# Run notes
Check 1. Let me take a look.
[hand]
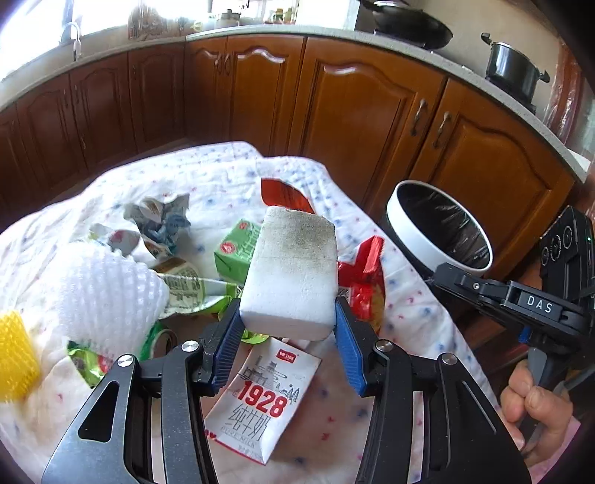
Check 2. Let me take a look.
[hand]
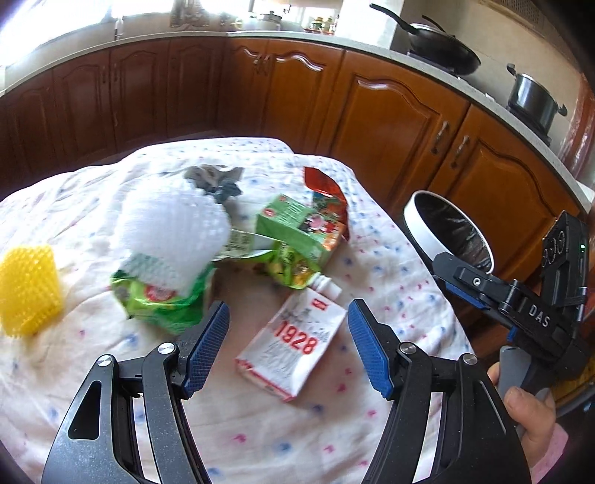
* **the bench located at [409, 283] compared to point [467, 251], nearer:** bench located at [409, 283]
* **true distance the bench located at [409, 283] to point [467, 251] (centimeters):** 24.6
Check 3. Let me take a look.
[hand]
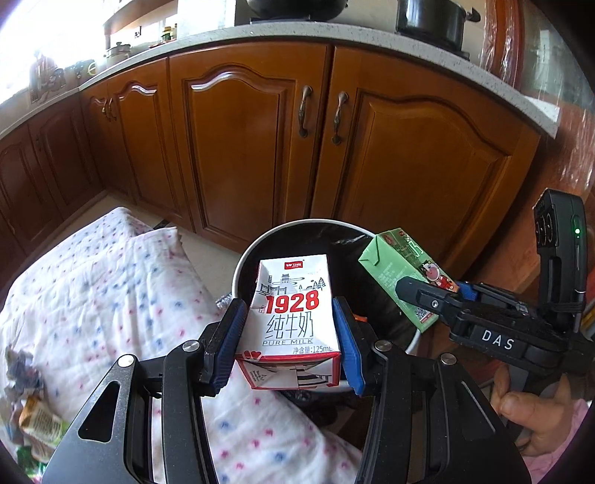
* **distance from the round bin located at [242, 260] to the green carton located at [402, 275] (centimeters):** 15.0
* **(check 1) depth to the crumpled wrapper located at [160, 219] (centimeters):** 18.5
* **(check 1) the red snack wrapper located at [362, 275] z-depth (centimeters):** 16.4
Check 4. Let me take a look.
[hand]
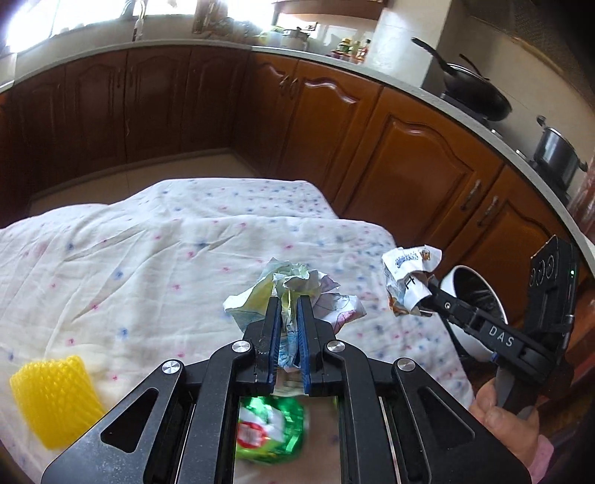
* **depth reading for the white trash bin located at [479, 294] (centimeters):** 35.5
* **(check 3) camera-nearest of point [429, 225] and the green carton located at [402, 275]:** green carton located at [402, 275]
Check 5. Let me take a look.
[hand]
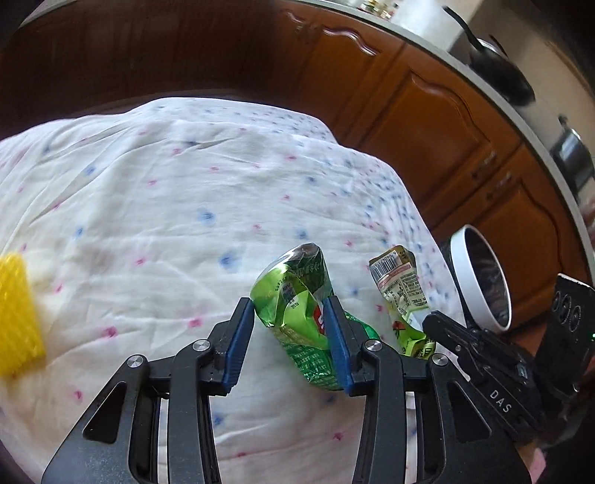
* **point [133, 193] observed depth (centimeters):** 15.8
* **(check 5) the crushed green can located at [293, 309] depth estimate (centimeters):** 10.7
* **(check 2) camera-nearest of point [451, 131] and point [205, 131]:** point [451, 131]
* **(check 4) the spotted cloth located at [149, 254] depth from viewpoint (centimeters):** 23.5
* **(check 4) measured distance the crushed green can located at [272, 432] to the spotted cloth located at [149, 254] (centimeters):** 22.4
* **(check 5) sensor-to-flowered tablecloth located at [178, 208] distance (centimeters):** 16.9
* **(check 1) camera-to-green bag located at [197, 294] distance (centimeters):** 16.1
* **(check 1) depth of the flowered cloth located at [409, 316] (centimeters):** 19.9
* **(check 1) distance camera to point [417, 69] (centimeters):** 38.0
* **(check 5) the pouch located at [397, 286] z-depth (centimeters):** 16.7
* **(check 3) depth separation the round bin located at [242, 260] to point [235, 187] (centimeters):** 39.6
